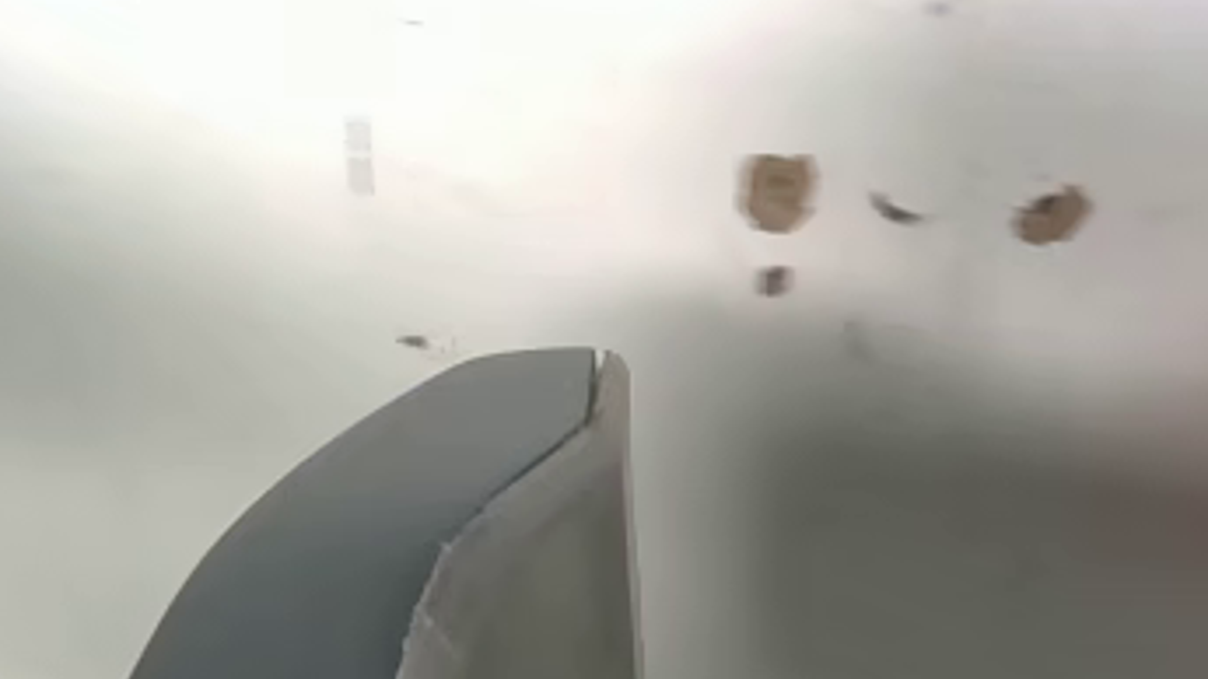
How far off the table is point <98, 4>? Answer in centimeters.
Its height is 0.0 centimeters.
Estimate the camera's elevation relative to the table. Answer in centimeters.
The camera is at 19.6 centimeters.
